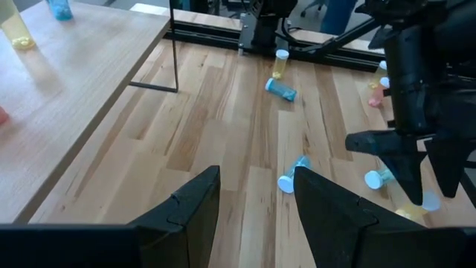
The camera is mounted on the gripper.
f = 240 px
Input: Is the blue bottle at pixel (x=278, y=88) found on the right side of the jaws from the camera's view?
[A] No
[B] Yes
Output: [B] Yes
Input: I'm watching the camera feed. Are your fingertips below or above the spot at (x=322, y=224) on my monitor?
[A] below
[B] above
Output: [B] above
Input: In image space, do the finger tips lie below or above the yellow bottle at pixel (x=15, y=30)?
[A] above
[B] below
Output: [B] below
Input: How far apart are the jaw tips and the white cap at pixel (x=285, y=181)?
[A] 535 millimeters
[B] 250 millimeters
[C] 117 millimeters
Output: [B] 250 millimeters
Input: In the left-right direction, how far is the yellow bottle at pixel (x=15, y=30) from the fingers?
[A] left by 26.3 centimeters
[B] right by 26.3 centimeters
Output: [A] left by 26.3 centimeters
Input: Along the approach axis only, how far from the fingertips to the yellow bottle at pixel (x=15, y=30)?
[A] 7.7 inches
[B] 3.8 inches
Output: [A] 7.7 inches
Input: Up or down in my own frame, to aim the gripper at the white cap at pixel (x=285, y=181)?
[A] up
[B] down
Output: [B] down
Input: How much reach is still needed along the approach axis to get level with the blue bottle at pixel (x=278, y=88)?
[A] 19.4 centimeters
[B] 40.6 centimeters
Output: [B] 40.6 centimeters
